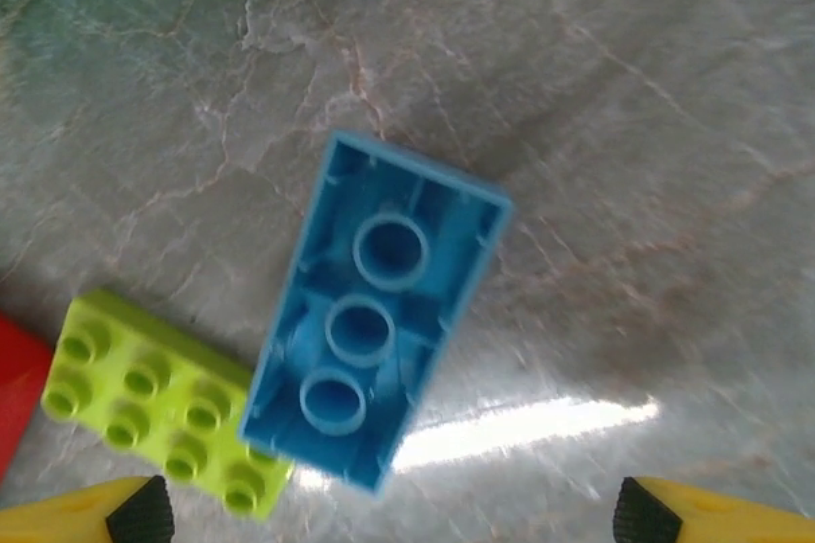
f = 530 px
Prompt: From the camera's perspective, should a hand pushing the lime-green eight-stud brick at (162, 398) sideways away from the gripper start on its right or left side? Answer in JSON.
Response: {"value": "right"}

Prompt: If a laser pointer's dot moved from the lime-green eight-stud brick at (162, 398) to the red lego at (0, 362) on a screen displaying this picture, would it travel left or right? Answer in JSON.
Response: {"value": "left"}

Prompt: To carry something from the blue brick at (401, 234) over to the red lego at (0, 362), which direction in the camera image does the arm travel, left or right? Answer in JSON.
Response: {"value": "left"}

